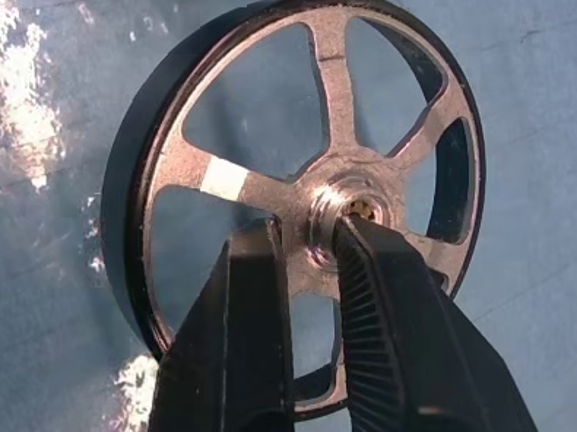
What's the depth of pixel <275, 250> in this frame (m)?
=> 0.087 metres
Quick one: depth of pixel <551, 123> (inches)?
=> 7.9 inches
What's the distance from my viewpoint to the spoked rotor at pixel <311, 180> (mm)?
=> 105 millimetres
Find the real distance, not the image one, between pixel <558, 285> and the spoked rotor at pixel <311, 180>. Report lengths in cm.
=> 13.2 centimetres
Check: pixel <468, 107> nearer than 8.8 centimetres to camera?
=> No
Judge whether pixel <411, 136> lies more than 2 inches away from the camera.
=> Yes
